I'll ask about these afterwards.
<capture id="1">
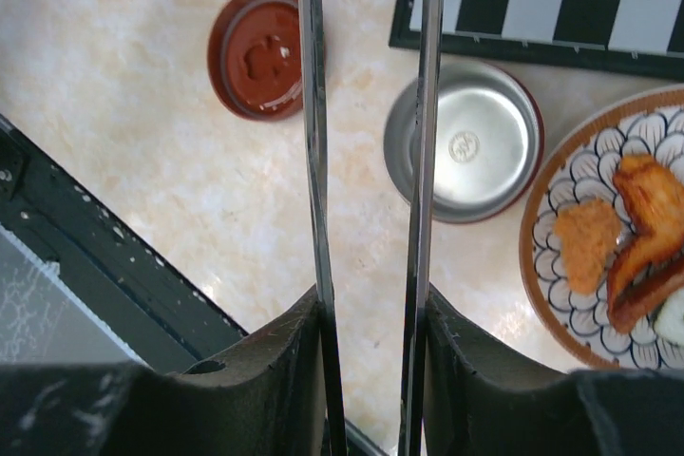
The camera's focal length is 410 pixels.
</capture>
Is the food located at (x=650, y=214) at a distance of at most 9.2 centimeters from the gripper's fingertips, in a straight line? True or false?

false

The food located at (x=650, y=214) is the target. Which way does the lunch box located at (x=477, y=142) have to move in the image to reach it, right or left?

right

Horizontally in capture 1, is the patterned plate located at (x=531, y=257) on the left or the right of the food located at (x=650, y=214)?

left

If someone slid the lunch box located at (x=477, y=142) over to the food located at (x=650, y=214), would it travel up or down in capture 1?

down

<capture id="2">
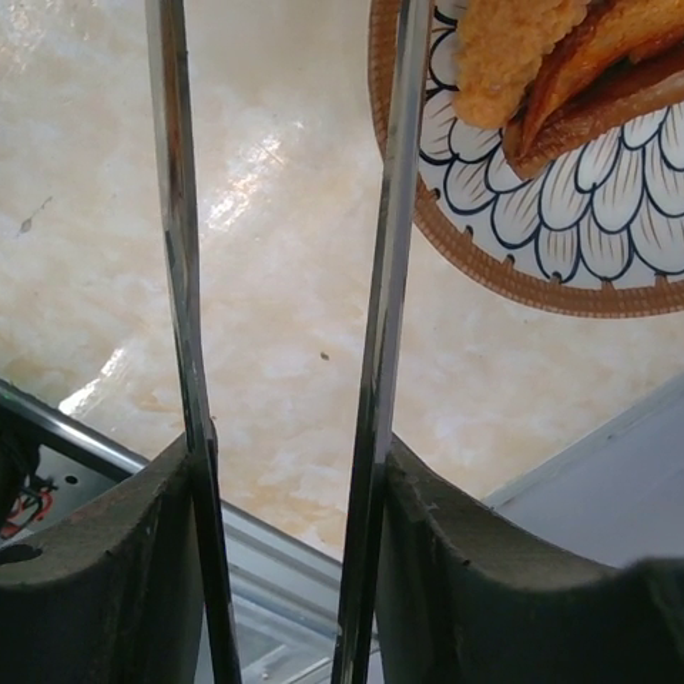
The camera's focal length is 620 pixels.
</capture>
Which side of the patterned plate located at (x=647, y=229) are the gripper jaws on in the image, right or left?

left

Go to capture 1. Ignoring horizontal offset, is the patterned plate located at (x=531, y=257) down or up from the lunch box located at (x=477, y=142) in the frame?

down

